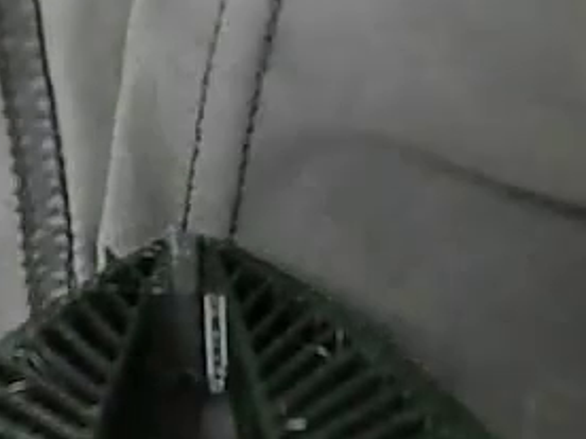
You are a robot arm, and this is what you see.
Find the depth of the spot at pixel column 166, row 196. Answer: roughly 4.9 in
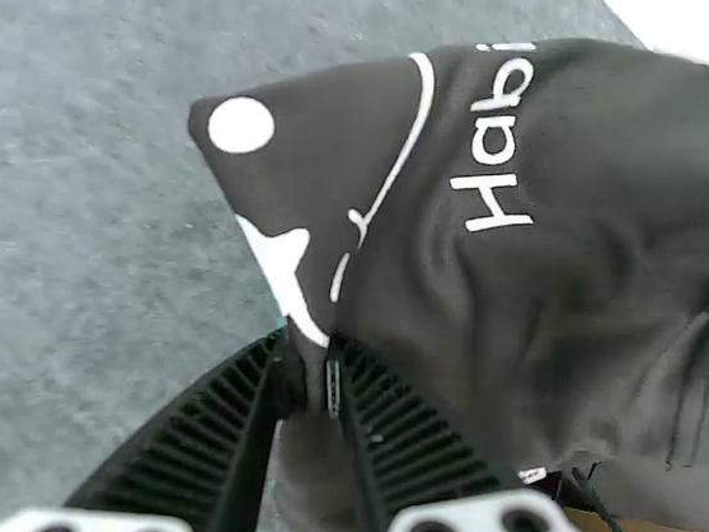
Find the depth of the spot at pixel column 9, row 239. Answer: roughly 9.5 in
